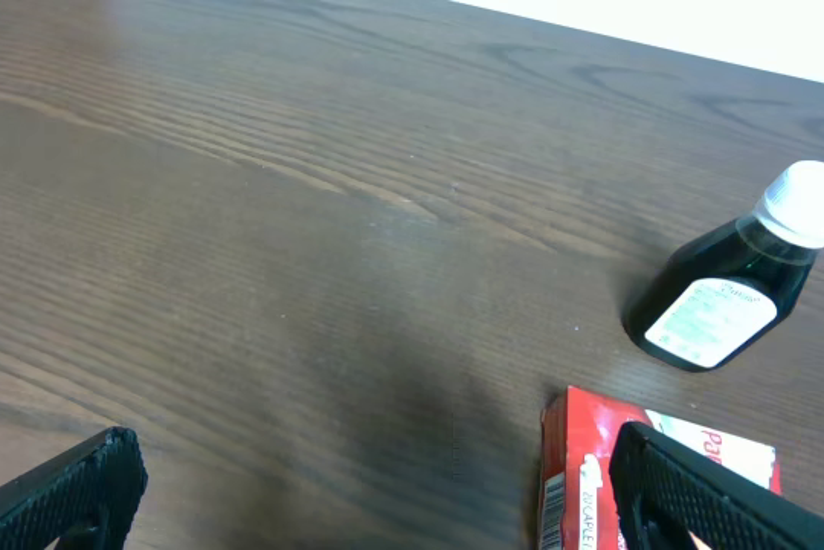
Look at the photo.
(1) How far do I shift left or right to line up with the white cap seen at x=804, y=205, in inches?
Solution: 6.7 in right, roughly.
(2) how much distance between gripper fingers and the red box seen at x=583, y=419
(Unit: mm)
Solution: 145 mm, roughly.
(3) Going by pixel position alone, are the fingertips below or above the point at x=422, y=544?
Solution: In the picture, the fingertips are above the point at x=422, y=544.
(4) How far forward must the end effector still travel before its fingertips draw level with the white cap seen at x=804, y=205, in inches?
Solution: It's 4.3 in.
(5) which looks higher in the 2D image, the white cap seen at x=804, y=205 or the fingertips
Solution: The white cap seen at x=804, y=205 is higher in the 2D image.
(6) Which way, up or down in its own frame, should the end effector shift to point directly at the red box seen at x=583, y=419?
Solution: It's down in the gripper's frame.
